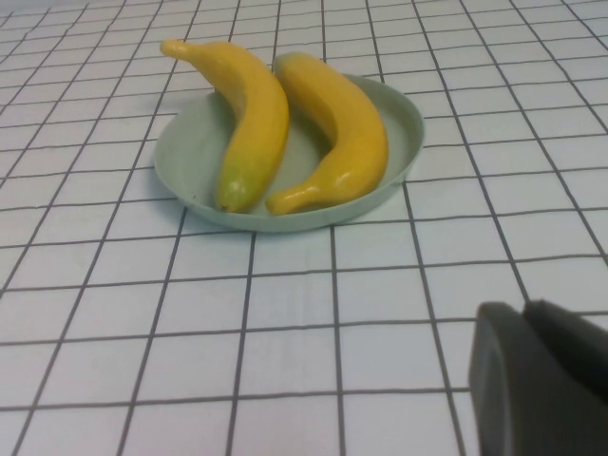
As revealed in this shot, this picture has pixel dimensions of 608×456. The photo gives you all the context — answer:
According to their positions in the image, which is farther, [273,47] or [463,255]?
[273,47]

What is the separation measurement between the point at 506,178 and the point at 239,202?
0.174 m

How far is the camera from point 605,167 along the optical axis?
37.6 centimetres

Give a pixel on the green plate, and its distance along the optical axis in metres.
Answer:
(191, 153), 0.424 metres

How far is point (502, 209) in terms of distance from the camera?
0.353 meters

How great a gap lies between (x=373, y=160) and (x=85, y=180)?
0.209m

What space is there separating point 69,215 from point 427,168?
0.792 ft

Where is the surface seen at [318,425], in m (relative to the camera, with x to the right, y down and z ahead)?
(0.007, 0.080, 0.252)

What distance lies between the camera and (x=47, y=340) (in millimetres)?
302

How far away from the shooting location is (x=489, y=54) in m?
0.516

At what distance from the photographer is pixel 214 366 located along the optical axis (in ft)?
0.919

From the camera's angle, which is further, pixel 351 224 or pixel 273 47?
pixel 273 47

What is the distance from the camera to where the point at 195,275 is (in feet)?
1.082

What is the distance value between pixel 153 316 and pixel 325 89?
201mm

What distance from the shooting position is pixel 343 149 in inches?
14.07

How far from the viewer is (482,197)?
14.29 inches

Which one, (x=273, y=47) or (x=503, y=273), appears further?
(x=273, y=47)

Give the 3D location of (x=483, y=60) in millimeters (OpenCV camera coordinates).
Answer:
(158, -158, 508)
